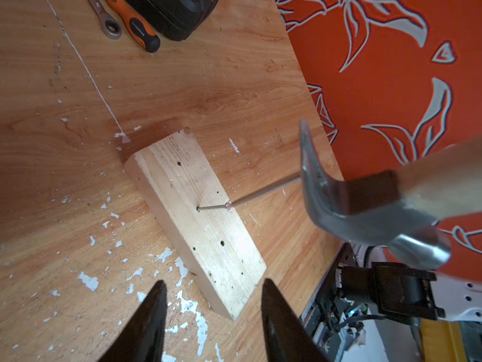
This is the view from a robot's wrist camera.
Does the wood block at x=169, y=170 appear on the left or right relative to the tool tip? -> To line up with the wood block at x=169, y=170, the gripper must shift left.
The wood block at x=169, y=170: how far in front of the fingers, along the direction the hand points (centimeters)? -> Along the gripper's pointing direction, the wood block at x=169, y=170 lies ahead of the fingertips by 13.3cm.
